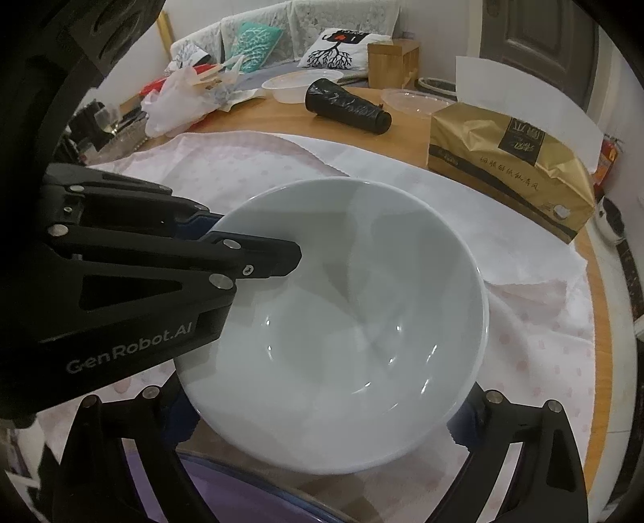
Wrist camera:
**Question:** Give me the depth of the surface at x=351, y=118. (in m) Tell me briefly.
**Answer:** The camera sees the surface at x=351, y=118 at a depth of 0.264 m.

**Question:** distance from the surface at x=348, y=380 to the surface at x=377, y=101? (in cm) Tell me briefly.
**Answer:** Taking depth into account, the surface at x=348, y=380 and the surface at x=377, y=101 are 39.5 cm apart.

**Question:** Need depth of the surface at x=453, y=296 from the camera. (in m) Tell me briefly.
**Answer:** From the lens, the surface at x=453, y=296 is about 0.093 m away.

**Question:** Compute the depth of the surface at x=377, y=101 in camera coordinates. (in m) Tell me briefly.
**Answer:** The surface at x=377, y=101 sits 0.333 m from the camera.

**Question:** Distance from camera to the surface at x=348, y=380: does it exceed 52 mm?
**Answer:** yes

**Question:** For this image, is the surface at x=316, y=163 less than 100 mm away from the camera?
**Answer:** no

